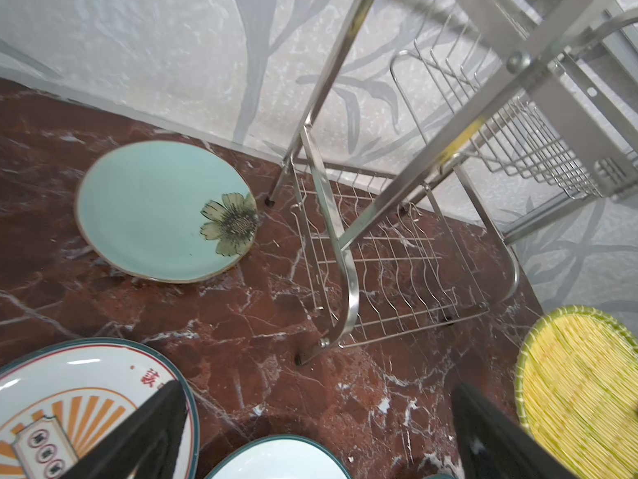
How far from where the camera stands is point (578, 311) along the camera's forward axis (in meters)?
0.304

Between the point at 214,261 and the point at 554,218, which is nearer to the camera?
the point at 214,261

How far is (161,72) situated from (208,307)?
1.046ft

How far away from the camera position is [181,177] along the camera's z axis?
1.256 ft

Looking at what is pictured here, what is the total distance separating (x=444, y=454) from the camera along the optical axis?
378 millimetres

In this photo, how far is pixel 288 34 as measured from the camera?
1.234 feet

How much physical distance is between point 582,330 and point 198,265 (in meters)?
0.450

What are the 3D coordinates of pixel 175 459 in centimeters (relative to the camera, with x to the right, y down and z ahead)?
(-4.6, 6.6, 8.9)

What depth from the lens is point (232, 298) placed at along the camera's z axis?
0.348 meters

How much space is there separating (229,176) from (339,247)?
0.761 feet

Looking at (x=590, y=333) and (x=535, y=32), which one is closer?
(x=535, y=32)

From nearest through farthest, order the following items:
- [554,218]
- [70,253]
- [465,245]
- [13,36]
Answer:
[70,253]
[13,36]
[465,245]
[554,218]

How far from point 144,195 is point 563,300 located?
94.8 cm

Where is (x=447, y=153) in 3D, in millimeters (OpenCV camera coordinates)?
(81, -51, 174)

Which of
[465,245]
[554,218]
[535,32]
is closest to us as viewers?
[535,32]

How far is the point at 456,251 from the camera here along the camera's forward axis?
643mm

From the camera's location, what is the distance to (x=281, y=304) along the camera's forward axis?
1.229ft

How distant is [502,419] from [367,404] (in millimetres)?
329

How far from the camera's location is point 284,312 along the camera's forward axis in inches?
14.57

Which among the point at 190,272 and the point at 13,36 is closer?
the point at 190,272

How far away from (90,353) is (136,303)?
58 millimetres

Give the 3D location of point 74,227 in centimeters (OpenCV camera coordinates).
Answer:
(-26.7, -1.2, 30.5)

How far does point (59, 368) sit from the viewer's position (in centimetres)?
23.7
